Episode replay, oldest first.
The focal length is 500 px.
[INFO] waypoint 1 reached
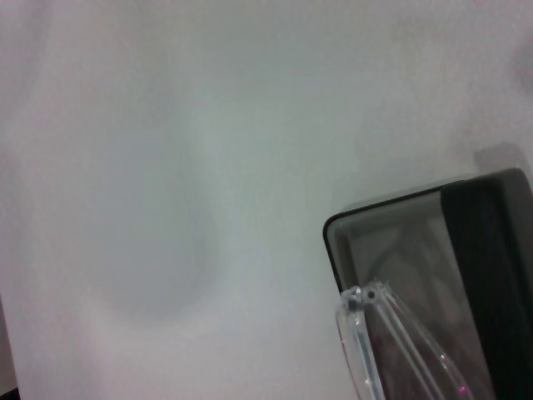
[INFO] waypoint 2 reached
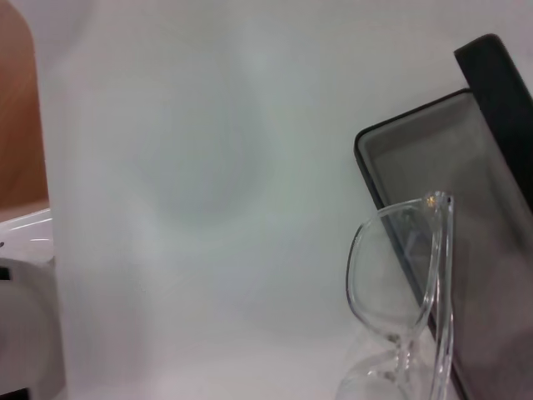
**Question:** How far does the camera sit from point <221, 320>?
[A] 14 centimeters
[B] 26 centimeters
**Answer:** [B] 26 centimeters

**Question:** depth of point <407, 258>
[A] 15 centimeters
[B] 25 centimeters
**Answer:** [B] 25 centimeters

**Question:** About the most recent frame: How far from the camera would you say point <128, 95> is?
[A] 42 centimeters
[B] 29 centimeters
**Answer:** [B] 29 centimeters

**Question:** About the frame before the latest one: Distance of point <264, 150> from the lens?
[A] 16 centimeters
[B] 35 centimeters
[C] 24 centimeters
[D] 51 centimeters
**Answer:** [C] 24 centimeters

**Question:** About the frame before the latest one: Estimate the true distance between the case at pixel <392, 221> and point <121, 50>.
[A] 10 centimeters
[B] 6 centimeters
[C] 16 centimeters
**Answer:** [C] 16 centimeters

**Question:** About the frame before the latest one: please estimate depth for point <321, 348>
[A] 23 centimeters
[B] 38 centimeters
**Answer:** [A] 23 centimeters

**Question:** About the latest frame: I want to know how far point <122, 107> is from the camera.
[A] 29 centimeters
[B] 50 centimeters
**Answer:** [A] 29 centimeters

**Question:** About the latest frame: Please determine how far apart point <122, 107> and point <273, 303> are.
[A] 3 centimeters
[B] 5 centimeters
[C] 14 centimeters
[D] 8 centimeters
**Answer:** [C] 14 centimeters

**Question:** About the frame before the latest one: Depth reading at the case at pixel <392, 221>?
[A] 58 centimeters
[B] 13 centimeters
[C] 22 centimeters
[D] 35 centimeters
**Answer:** [C] 22 centimeters

